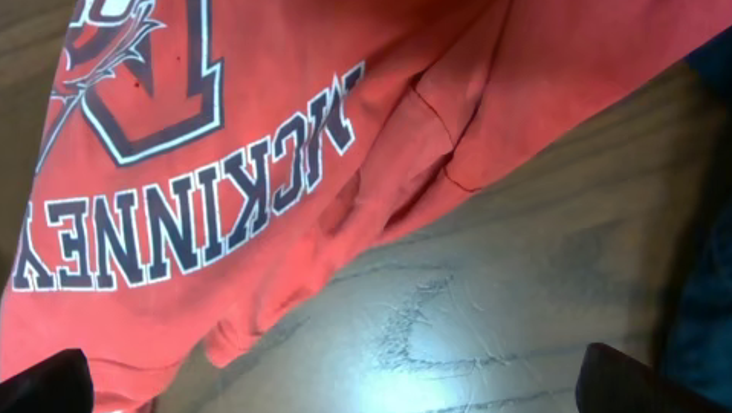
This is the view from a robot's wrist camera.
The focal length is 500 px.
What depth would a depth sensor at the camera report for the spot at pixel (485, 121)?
21.0 cm
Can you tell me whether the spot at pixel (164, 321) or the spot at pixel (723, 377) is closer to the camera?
the spot at pixel (723, 377)
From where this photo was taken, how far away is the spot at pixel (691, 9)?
19.0 cm
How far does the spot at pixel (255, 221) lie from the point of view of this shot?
21.5 cm
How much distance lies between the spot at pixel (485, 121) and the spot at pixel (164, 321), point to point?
17.0 cm
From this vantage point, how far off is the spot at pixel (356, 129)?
20.6 cm
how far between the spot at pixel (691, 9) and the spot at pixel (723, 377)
13.5 cm
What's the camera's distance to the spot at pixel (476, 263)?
24.5 cm
